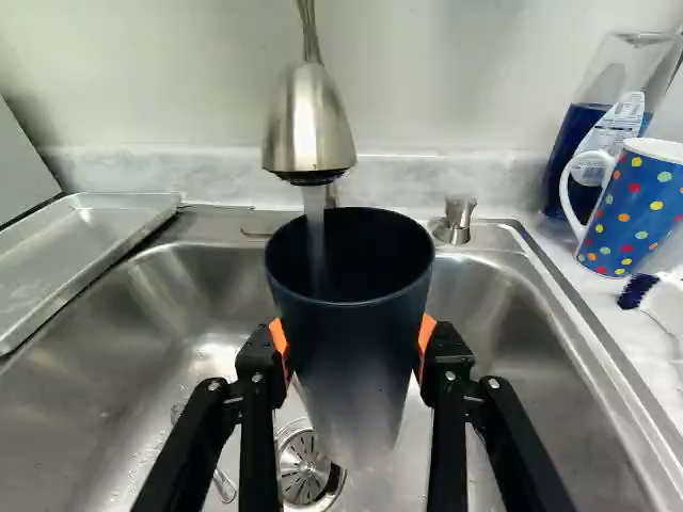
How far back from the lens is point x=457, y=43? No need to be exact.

13 inches

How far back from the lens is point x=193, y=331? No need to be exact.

17 inches

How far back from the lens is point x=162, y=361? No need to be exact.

16 inches

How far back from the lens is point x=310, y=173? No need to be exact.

5 inches

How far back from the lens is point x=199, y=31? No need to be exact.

13 inches

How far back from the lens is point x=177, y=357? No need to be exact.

16 inches

